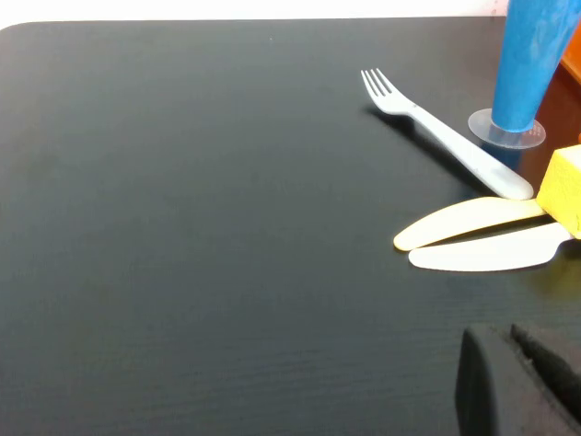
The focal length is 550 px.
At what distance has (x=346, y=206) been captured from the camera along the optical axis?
0.345 meters

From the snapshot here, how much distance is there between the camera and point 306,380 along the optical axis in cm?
25.2

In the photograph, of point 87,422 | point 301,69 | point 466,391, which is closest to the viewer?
point 466,391

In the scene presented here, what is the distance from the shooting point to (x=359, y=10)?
1.942 feet

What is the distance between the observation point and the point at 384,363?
25.7 centimetres

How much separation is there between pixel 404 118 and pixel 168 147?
7.01 inches

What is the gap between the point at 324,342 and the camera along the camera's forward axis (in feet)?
0.876

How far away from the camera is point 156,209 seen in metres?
0.340

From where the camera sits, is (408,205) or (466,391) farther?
(408,205)

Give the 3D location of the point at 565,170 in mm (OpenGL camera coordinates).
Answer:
(150, 26, -307)

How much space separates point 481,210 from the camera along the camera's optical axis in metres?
0.337

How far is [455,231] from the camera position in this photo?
32.5cm

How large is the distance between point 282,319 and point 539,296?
133mm

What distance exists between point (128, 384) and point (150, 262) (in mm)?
76

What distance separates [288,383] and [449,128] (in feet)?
0.814

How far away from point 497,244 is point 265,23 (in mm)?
357

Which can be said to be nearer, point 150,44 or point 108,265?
point 108,265

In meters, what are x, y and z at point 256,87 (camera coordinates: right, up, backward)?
(-0.028, 0.108, -0.461)

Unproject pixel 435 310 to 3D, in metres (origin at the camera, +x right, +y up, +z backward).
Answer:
(0.073, -0.047, -0.281)

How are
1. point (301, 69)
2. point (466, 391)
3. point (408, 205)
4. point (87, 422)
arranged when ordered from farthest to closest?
point (301, 69) → point (408, 205) → point (87, 422) → point (466, 391)

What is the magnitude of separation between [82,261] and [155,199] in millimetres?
63

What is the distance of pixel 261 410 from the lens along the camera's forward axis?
0.788ft

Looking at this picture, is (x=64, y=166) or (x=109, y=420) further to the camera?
(x=64, y=166)
